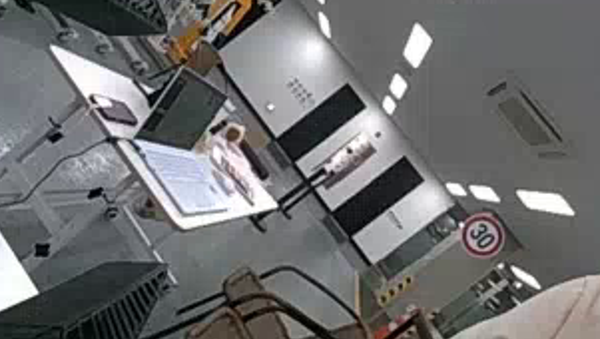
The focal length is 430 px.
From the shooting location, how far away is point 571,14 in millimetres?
2517

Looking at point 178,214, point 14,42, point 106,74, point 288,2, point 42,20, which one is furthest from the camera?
point 288,2

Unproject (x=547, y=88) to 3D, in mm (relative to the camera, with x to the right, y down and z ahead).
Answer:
(1973, -644, 3312)

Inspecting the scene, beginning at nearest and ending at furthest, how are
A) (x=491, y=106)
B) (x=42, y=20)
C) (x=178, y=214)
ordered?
(x=178, y=214) < (x=42, y=20) < (x=491, y=106)

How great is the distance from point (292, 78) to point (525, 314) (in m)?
7.867

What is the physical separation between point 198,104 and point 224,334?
2.559 ft

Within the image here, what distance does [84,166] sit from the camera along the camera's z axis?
2.430 m

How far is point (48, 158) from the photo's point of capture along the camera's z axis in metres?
2.171

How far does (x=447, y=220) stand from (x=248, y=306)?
8.323 meters

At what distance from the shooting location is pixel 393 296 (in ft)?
25.624

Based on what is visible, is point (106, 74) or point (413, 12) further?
point (413, 12)

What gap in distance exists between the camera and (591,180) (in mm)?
3730

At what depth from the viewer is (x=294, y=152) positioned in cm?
863.3

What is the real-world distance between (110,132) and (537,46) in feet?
10.139

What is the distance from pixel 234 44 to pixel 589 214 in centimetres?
635.6

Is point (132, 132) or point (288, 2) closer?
point (132, 132)

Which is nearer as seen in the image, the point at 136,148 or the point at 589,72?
the point at 136,148

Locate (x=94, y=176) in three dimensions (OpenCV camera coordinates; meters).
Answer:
(-1.127, 0.036, 2.440)

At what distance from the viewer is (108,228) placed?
2.172 meters

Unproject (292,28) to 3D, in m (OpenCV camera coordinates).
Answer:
(-0.145, -2.678, 8.113)

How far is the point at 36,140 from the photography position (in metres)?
1.206

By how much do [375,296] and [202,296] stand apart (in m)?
5.919

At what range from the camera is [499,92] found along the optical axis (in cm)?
400.6
